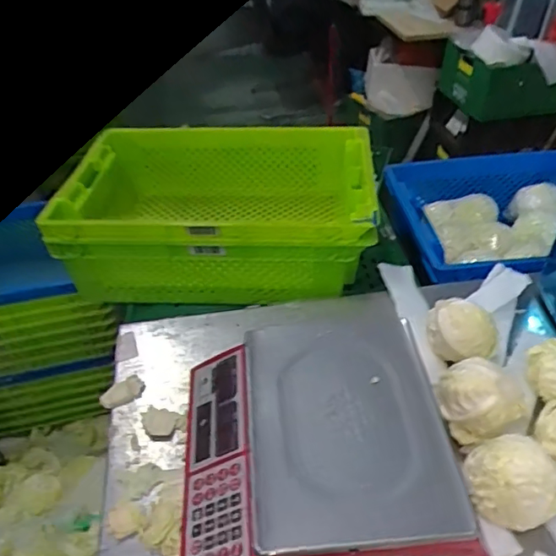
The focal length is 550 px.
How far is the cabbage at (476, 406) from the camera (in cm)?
69.9
